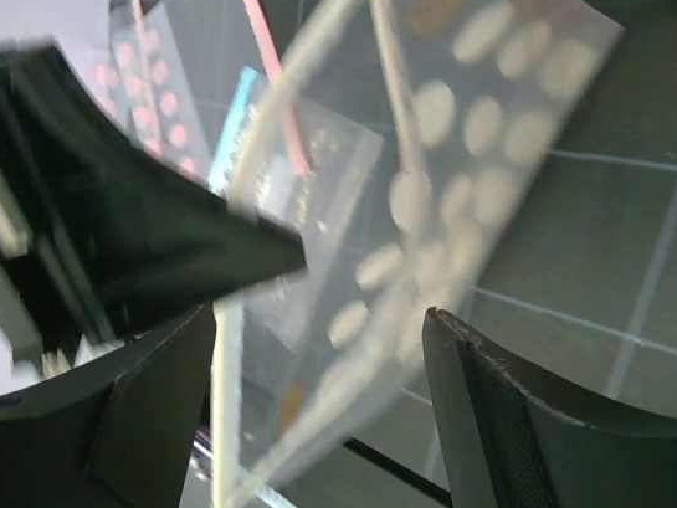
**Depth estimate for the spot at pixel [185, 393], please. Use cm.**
Roughly 11.7 centimetres from the viewpoint.

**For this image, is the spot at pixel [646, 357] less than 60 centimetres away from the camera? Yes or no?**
Yes

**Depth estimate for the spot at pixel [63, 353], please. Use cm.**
The depth is 15.6 centimetres.

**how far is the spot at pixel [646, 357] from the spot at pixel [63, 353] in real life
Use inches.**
Roughly 12.9 inches.

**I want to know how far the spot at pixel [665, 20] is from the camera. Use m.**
Maybe 0.285 metres.

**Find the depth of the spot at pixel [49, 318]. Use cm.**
15.3 centimetres from the camera.

